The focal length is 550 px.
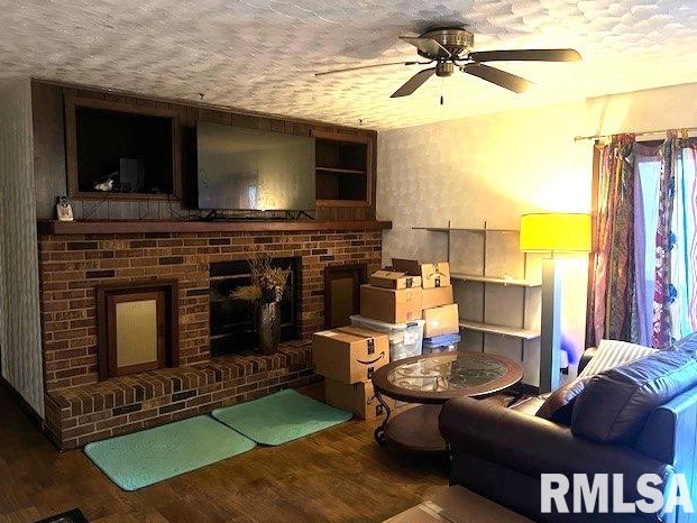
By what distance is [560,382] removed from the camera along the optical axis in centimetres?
409

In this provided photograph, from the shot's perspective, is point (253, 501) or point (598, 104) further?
point (598, 104)

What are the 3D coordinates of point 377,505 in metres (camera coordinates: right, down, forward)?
(0.15, 1.25, 2.82)

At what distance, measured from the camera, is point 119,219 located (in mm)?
3893

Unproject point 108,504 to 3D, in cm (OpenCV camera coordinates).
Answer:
(-123, 124, 282)

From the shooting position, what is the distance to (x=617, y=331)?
371 centimetres

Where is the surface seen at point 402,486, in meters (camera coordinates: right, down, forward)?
(0.29, 1.23, 3.00)

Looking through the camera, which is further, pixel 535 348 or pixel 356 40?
pixel 535 348

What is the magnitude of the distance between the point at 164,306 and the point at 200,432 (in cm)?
101

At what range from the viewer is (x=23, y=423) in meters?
3.85

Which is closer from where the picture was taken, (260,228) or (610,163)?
(610,163)

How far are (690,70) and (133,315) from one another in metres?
3.92

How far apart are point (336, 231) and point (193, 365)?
1.81 m

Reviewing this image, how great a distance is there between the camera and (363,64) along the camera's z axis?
3.09 m

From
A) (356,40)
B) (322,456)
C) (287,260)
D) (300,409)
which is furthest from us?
(287,260)

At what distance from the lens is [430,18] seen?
2365 millimetres

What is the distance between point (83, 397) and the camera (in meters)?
3.52

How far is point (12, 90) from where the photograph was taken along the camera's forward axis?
3690 millimetres

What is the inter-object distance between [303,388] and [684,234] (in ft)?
9.81

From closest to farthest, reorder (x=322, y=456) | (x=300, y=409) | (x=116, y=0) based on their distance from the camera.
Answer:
(x=116, y=0) < (x=322, y=456) < (x=300, y=409)

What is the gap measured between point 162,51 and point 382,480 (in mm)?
2600

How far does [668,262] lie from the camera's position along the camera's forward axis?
3460 mm

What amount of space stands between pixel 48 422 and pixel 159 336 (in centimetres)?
90
